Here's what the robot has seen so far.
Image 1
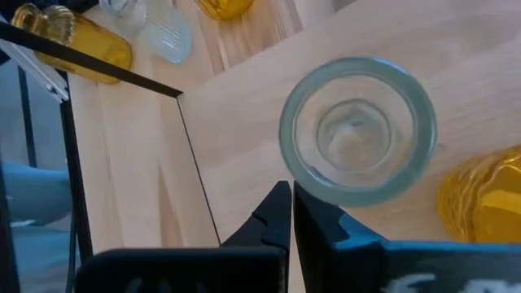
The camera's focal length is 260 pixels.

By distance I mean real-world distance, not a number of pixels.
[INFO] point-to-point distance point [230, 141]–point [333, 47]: 10.7 cm
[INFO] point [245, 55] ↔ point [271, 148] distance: 11.6 cm
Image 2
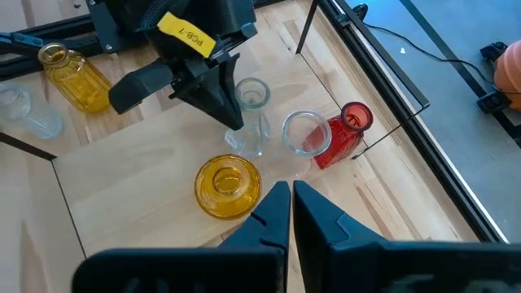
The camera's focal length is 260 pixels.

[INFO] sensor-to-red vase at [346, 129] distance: 30.8 cm
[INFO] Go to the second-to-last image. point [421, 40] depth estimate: 17.4 cm
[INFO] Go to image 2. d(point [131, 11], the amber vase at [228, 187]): 18.4 cm
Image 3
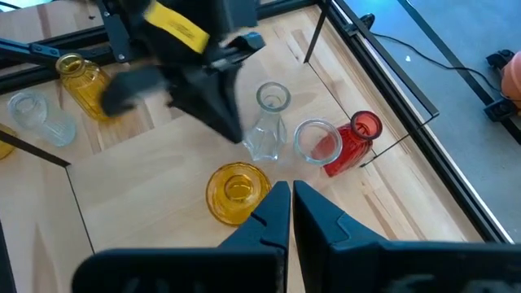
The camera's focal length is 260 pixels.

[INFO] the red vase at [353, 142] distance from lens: 31.9 cm
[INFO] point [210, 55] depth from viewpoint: 24.2 cm
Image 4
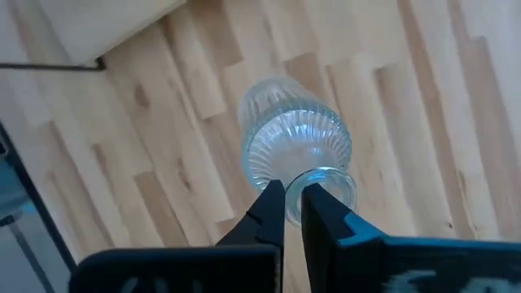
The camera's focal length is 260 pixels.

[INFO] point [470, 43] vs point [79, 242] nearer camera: Point [470, 43]
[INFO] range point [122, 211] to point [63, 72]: 21.9 cm
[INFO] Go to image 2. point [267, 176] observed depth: 37.6 cm
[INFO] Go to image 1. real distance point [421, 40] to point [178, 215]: 26.7 cm
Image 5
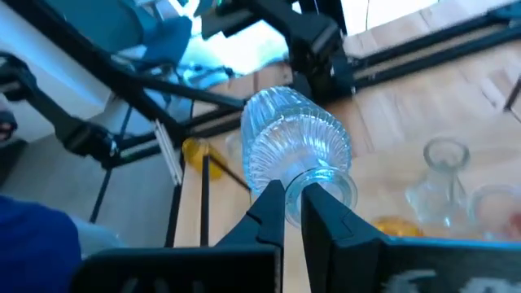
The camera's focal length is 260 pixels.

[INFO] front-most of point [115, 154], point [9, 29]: Point [115, 154]
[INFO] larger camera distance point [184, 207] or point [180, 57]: Point [180, 57]
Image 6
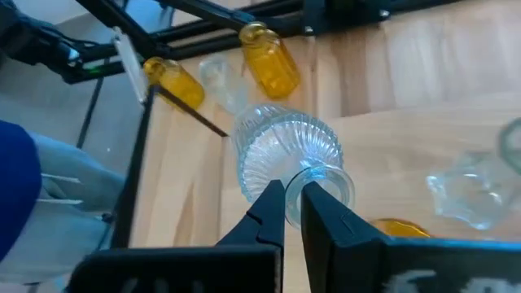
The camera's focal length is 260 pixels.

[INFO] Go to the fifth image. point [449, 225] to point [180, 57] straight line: 167.4 cm
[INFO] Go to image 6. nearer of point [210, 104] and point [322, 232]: Point [322, 232]
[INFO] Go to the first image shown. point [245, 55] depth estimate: 26.9 cm
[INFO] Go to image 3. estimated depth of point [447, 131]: 149.0 cm
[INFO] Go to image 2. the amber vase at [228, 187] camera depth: 27.5 cm
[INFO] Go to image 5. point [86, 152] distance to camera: 66.5 cm
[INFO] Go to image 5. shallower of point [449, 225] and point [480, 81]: Point [449, 225]
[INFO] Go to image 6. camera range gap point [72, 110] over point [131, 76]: 152.7 cm
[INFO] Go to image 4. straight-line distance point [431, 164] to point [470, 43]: 13.5 cm
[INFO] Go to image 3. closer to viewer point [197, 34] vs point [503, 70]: Point [197, 34]
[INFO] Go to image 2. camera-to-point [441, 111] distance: 153.4 cm
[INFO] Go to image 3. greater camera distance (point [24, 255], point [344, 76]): Point [344, 76]
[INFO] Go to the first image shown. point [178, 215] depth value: 28.2 cm
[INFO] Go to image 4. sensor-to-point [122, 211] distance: 41.0 cm
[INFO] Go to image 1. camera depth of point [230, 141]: 21.6 cm
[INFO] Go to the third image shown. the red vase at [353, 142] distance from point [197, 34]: 21.1 cm
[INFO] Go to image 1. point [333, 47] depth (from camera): 19.3 cm
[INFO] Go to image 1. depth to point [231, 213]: 21.3 cm
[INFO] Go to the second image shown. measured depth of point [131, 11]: 23.1 cm
